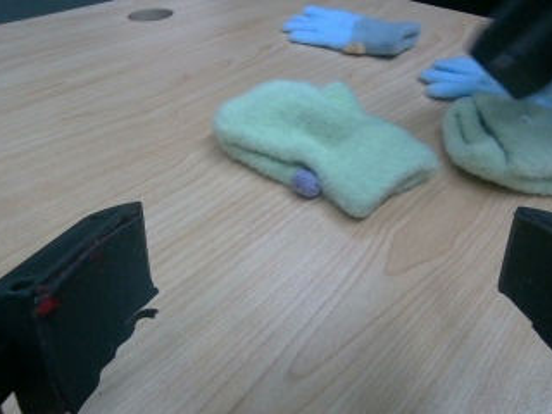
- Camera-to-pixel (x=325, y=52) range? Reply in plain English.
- It's 33.3 centimetres away.
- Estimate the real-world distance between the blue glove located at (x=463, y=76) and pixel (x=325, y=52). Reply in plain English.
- Roughly 12.0 centimetres in a straight line.
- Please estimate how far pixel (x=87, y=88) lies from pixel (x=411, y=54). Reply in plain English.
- It's about 27.1 centimetres.
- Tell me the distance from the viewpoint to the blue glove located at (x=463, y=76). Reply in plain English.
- Estimated at 27.2 centimetres.
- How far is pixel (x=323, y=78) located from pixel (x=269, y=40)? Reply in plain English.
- ~9.5 centimetres
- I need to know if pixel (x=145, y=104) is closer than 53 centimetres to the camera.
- yes
